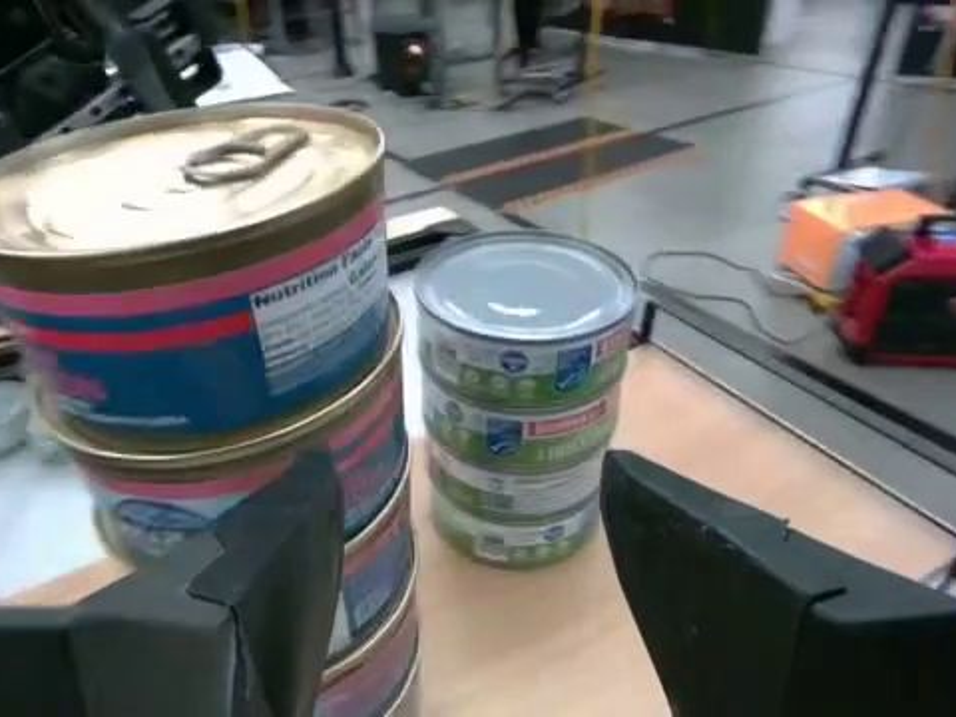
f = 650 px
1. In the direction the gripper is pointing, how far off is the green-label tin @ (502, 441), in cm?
12.1
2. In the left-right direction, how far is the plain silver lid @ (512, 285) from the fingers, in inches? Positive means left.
-1.0
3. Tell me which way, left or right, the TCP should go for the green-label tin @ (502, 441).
right
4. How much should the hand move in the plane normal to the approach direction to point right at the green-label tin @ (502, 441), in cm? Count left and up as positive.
-2.2, -5.7
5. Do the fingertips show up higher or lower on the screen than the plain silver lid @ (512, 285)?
lower
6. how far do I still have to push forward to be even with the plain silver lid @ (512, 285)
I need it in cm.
14.6
